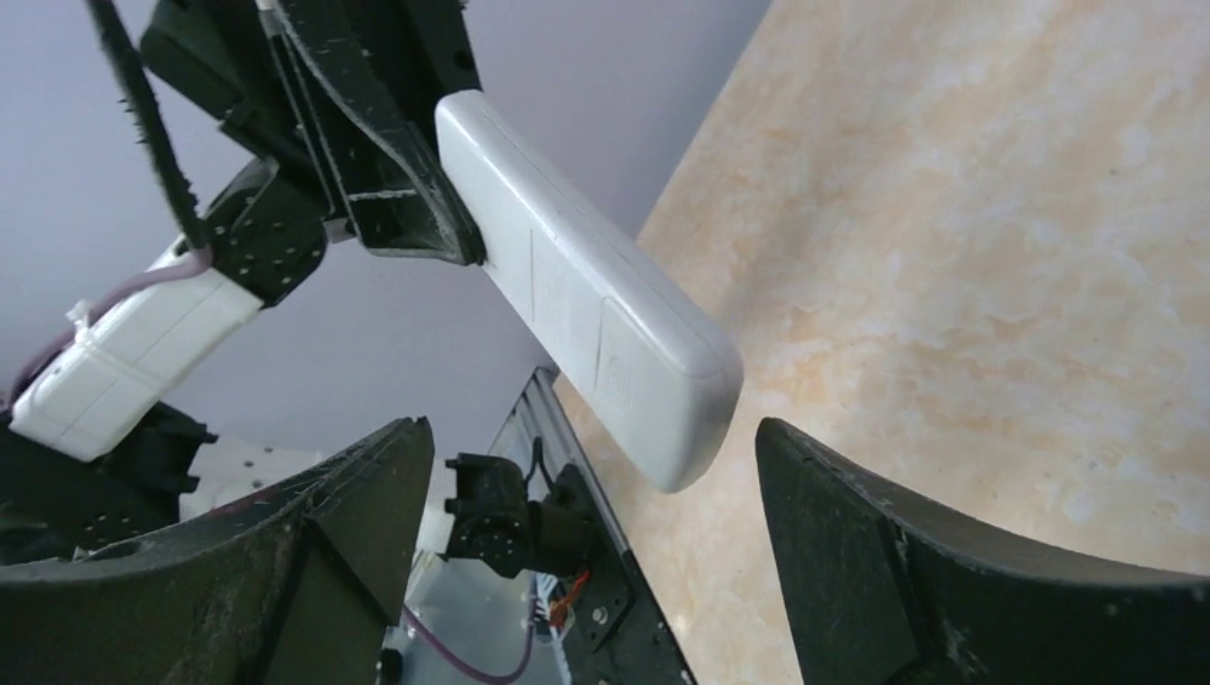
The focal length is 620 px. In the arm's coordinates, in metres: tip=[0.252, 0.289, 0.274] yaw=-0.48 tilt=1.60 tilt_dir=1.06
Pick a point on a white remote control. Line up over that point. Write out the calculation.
White remote control: at (644, 356)
Where the gripper would land: (633, 450)
Gap right in the picture: about 0.026 m
Gap up in the picture: about 0.004 m
Picture right, in the arm's axes = (cos(yaw), sin(yaw)) = (cos(-0.48), sin(-0.48)) = (0.887, -0.462)
Picture up, in the arm's axes = (-sin(yaw), cos(yaw)) = (0.462, 0.887)
Move = gap right * picture right + gap up * picture up = 0.026 * (0.887, -0.462) + 0.004 * (0.462, 0.887) = (0.025, -0.008) m
Goal = tip + move = (0.252, 0.289) + (0.025, -0.008) = (0.277, 0.281) m
Distance to move = sqrt(0.025^2 + (-0.008)^2) = 0.026 m
Lined up before the move (within 0.02 m)? 0.026 >= 0.02, so no
